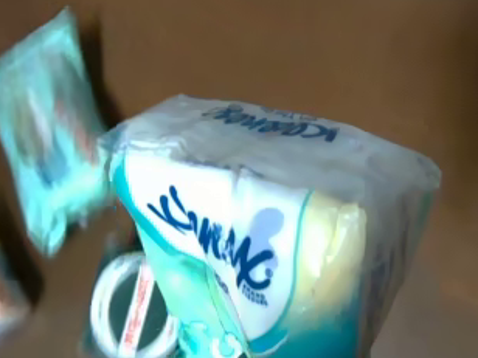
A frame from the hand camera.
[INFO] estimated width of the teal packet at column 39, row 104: 5.8 cm.
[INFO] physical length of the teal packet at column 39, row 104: 11.8 cm.
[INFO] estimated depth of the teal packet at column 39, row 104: 28.8 cm.
